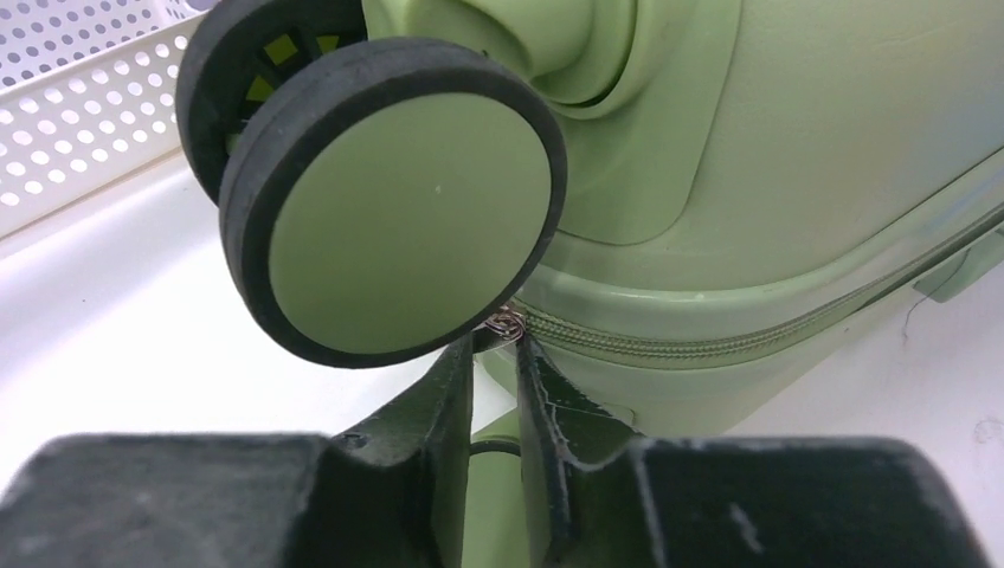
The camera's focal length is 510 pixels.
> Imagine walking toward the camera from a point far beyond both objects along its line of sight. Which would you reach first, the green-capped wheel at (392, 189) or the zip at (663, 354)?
the zip
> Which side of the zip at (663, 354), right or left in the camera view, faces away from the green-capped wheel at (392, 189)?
right
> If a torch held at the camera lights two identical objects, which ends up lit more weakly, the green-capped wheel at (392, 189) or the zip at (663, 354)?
the zip
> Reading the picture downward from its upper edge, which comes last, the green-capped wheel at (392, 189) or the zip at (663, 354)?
the zip
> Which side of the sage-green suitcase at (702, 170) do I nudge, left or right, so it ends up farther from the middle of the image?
left
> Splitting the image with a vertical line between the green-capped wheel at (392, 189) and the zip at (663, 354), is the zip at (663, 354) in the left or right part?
right
